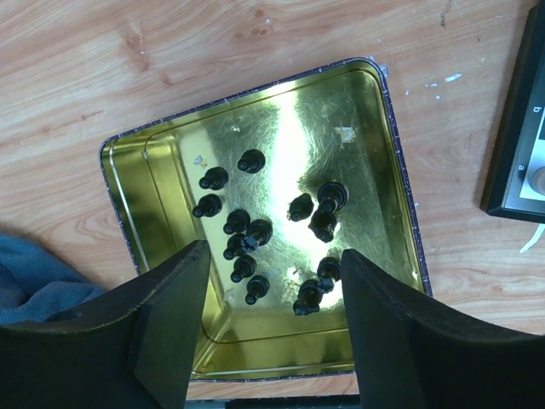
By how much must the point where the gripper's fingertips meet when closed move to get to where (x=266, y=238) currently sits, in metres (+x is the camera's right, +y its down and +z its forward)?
(-0.004, 0.003, 0.105)

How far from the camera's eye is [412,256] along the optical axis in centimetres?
24.0

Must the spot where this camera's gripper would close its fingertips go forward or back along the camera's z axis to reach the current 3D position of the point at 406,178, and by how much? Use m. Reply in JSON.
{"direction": "forward", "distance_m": 0.036}

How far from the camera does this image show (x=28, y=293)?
302 millimetres

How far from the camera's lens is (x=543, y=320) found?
0.232m

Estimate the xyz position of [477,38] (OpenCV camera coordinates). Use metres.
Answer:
(0.117, -0.094, 0.207)

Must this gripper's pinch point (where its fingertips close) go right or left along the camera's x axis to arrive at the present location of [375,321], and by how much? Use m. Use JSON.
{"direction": "right", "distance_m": 0.026}

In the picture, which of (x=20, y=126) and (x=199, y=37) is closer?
(x=199, y=37)

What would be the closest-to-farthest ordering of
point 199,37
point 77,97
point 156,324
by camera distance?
point 156,324 → point 199,37 → point 77,97

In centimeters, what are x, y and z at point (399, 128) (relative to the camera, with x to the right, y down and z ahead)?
(7.9, -4.7, 22.8)

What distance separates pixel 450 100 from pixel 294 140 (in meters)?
0.097

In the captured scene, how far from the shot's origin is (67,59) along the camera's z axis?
27.2cm

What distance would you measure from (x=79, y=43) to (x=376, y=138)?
0.727 ft

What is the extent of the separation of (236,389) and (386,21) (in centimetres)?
29.3

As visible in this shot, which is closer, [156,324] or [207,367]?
[156,324]

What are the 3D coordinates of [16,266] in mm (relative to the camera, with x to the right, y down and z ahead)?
(-211, 51, 301)

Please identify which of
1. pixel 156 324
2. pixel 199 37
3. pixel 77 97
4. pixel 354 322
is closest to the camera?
pixel 156 324

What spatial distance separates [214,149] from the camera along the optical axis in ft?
0.836

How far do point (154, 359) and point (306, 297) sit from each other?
16.9 cm

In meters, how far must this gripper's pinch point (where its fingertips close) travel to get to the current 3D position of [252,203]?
0.111

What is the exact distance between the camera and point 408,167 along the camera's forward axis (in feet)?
0.761

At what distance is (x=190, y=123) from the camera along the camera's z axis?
0.838 ft

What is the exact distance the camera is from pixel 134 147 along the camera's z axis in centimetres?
24.8

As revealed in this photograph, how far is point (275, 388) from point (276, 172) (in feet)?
0.577

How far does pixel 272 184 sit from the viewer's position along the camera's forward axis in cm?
25.1

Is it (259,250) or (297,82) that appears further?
(259,250)
